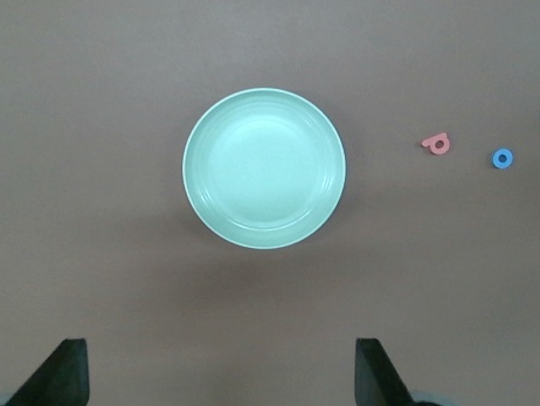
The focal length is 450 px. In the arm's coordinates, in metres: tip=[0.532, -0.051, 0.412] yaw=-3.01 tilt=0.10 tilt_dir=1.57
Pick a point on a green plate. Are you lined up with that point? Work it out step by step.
Green plate: at (264, 165)
Going straight down, the gripper lands at: (247, 165)
Offset right in the picture ≈ 0.021 m
Offset up in the picture ≈ 0.000 m
Picture right, in the arm's axes = (cos(yaw), sin(yaw)) = (cos(-3.01), sin(-3.01)) = (-0.991, -0.131)
Picture up, in the arm's axes = (-sin(yaw), cos(yaw)) = (0.131, -0.991)
Move = offset right * picture right + offset up * picture up = 0.021 * (-0.991, -0.131) + 0.000 * (0.131, -0.991) = (-0.021, -0.003) m
Goal = tip + move = (0.532, -0.051) + (-0.021, -0.003) = (0.511, -0.054) m
Distance to move = sqrt((-0.021)^2 + (-0.003)^2) = 0.021 m
Lined up (within 0.02 m)? 0.021 >= 0.02, so no
